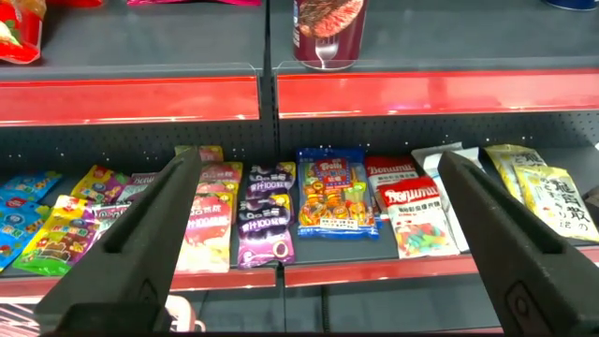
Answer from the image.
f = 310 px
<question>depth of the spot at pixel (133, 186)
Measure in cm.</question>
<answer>69</answer>
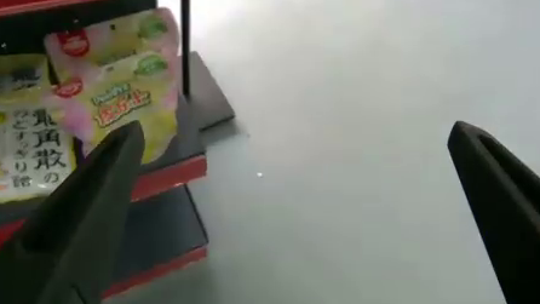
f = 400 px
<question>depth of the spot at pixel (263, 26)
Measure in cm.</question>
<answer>155</answer>
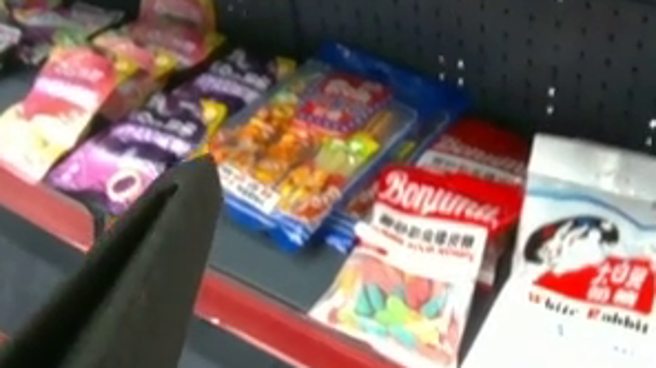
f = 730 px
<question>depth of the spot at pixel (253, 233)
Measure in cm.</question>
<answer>65</answer>
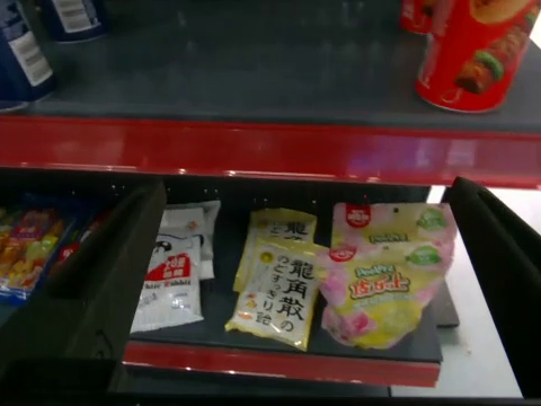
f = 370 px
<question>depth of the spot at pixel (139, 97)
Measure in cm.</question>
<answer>30</answer>
